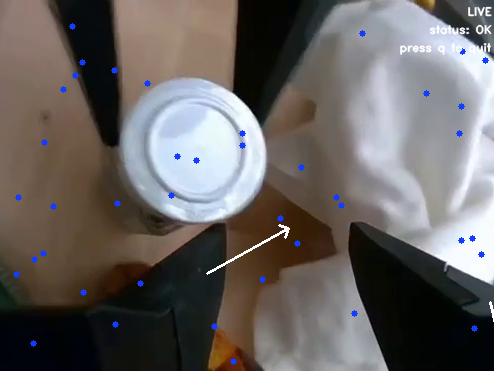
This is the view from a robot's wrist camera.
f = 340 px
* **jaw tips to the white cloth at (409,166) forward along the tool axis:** 3 centimeters
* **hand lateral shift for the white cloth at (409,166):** Right by 5 centimeters
